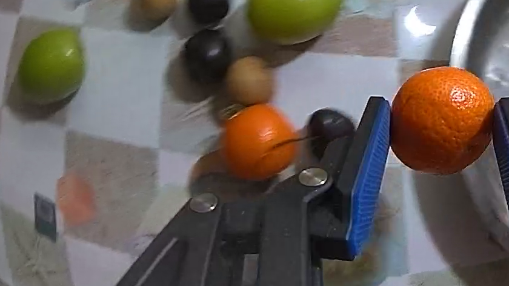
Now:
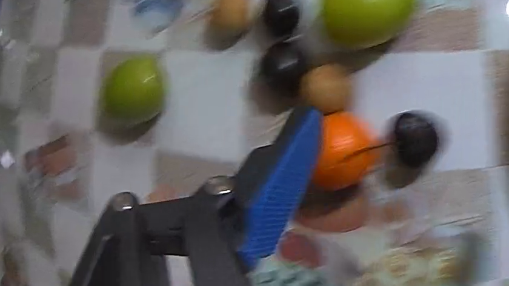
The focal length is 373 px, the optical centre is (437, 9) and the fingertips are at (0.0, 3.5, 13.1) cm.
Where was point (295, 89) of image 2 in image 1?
[220, 78]
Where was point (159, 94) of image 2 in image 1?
[79, 71]
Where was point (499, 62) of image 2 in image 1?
[407, 70]
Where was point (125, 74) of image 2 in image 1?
[47, 45]
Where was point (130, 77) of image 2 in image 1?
[51, 48]
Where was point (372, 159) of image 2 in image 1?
[293, 151]
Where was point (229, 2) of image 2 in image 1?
out of view
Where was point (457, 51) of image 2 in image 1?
[373, 57]
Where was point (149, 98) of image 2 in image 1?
[69, 74]
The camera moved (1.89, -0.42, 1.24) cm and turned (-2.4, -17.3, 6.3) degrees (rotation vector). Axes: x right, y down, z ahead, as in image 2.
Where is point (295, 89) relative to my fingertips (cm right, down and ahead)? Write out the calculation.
In image 1: (220, 78)
Lens distortion: too large to triangulate
Depth by eye ~ 17.1 cm
Right of the camera ~ -7.0 cm
Down from the camera ~ 4.0 cm
From the fingertips = (right, down, depth) - fingertips = (-7.0, 4.0, 17.1) - (0.0, 3.5, 13.1) = (-7.0, 0.5, 4.0) cm
Is that point where the fingertips would close? no
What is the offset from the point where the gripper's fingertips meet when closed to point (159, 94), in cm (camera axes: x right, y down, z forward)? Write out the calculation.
In image 1: (79, 71)
Lens distortion: too large to triangulate
Depth by eye ~ 16.1 cm
Right of the camera ~ -15.4 cm
Down from the camera ~ 4.7 cm
From the fingertips = (right, down, depth) - fingertips = (-15.4, 4.7, 16.1) - (0.0, 3.5, 13.1) = (-15.4, 1.2, 3.0) cm
Is that point where the fingertips would close? no
